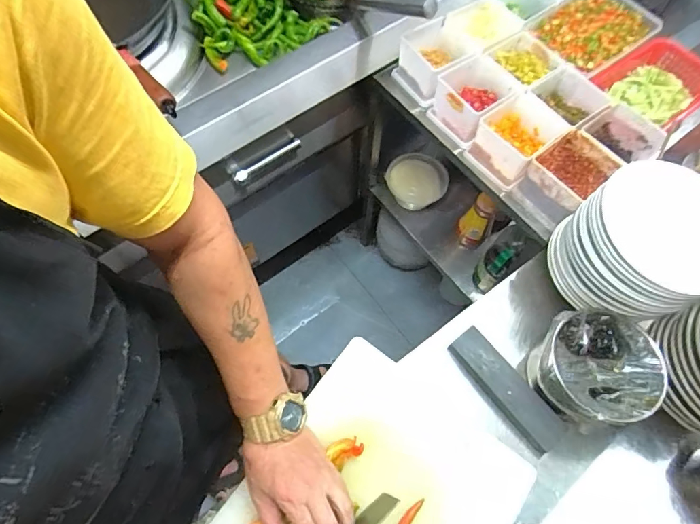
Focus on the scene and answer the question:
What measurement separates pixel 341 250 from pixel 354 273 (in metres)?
0.101

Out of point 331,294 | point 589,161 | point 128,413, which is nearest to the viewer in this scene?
point 128,413

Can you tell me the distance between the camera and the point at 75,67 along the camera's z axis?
233mm

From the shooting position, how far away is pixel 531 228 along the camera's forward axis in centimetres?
77.7

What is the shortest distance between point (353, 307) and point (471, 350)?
95.2cm

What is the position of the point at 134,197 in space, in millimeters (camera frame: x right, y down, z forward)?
(-160, -47, 320)

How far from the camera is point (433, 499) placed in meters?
0.515

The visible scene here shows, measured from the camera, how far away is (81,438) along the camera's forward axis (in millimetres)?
304

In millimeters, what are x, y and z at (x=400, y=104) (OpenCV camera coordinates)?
(104, -324, 887)

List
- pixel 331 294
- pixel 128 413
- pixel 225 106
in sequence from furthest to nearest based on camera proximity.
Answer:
pixel 331 294, pixel 225 106, pixel 128 413

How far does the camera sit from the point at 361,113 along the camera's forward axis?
0.970 m

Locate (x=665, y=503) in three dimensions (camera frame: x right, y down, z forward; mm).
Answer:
(452, 348, 621)

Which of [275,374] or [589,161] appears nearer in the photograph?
[275,374]

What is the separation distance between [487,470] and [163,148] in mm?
509

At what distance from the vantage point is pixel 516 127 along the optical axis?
799 millimetres

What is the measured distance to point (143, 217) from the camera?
339mm

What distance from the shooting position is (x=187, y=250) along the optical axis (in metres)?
0.408

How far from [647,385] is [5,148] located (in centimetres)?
71.4

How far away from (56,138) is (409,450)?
0.492 meters

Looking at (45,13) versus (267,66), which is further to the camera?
(267,66)

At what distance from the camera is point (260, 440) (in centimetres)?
48.5

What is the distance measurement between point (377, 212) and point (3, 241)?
119.8 centimetres

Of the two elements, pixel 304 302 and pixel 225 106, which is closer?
pixel 225 106
